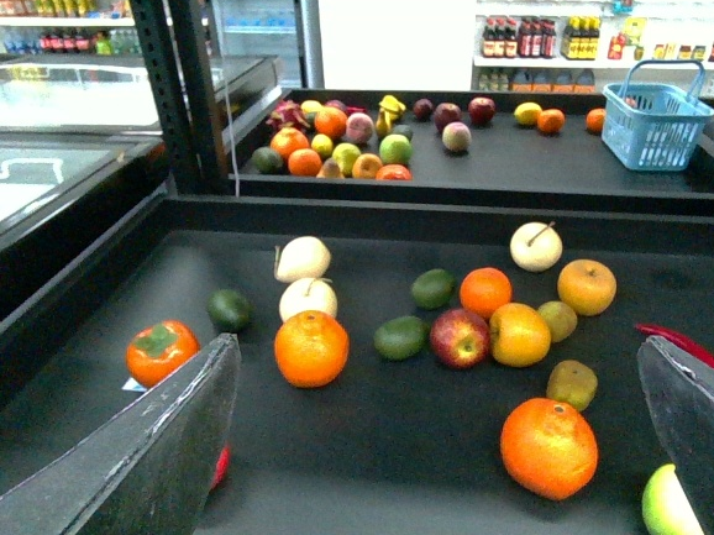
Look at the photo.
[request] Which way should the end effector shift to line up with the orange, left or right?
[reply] right
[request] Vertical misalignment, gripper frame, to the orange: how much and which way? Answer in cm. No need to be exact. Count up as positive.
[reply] -33
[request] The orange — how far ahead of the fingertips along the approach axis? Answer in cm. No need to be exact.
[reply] 24
